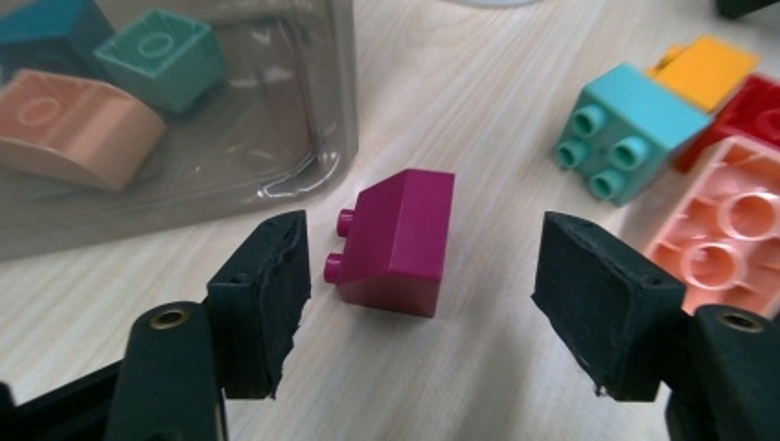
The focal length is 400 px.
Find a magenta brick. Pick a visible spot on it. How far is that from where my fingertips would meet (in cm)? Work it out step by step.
Where the fingertips would meet: at (423, 246), depth ≈ 11.4 cm
Magenta brick: at (396, 241), depth ≈ 10.3 cm
Ahead = object depth - fingertip depth = 10.3 - 11.4 = -1.1 cm
Right of the fingertips ≈ -0.8 cm
Down from the fingertips ≈ -0.2 cm
Distance = √(ahead² + right² + down²) = √((-1.1)² + (-0.8)² + (-0.2)²) = 1.4 cm
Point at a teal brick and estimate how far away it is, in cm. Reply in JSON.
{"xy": [628, 129], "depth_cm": 11.9}
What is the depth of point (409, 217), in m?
0.106
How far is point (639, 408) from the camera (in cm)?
10.7
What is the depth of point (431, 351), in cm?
11.7
